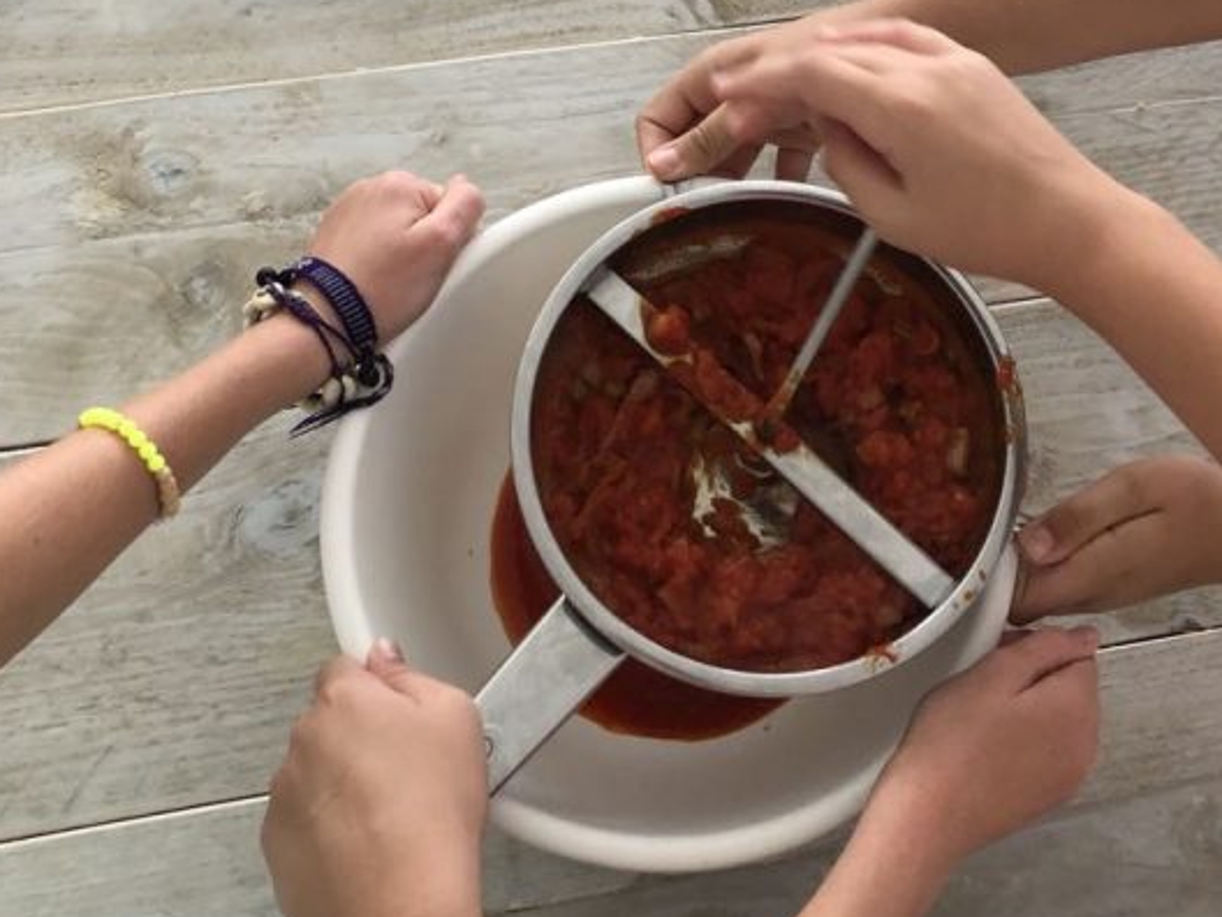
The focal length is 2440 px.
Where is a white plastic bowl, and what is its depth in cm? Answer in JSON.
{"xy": [459, 628], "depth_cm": 107.4}
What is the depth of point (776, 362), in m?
1.073
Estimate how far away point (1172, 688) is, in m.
1.112
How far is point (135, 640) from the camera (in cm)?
107.5
